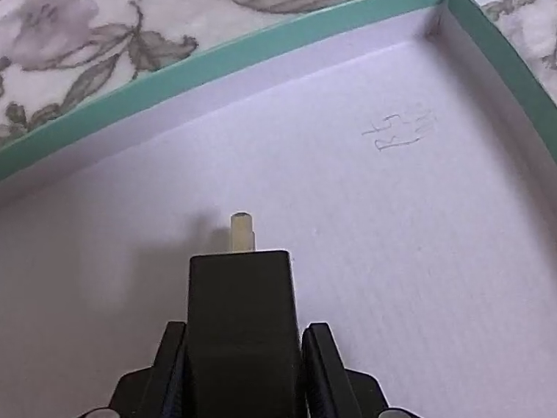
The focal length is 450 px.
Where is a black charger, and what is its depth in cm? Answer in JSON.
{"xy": [242, 360], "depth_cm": 10.4}
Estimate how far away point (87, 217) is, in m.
0.170
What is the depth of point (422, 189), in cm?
14.9
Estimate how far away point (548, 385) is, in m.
0.118
